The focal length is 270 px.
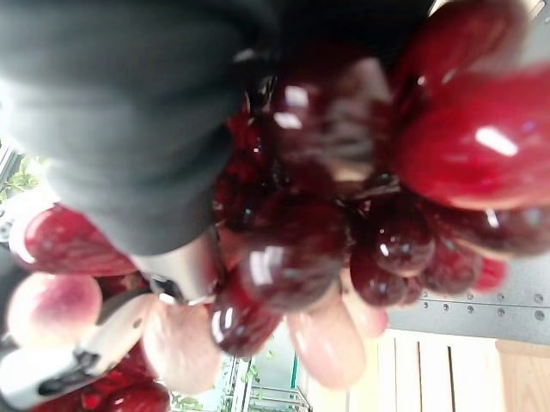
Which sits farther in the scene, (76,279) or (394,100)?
(76,279)

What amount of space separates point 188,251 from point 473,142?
0.07 metres

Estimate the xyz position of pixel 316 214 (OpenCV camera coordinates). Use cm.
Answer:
(1.6, -0.1, 7.8)

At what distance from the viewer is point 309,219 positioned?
76mm

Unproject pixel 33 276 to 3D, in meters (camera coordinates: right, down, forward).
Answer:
(-0.075, 0.019, 0.089)

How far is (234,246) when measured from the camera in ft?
0.30

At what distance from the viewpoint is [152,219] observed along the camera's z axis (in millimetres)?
63

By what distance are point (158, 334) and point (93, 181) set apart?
0.07 meters

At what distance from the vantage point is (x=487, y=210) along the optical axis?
0.07m

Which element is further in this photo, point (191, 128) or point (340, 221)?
point (340, 221)

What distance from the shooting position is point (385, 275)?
88mm

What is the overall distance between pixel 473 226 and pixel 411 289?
0.03m

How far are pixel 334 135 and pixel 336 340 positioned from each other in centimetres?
6.9

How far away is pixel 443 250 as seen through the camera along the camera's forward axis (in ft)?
0.28

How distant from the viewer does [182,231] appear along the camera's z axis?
68mm

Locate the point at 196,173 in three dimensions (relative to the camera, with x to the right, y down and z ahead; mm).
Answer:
(-15, -10, 60)

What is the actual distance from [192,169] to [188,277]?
34mm

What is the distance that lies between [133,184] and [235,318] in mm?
50

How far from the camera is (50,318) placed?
0.279 ft

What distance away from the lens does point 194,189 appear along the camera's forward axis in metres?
0.06

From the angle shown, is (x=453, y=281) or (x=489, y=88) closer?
(x=489, y=88)
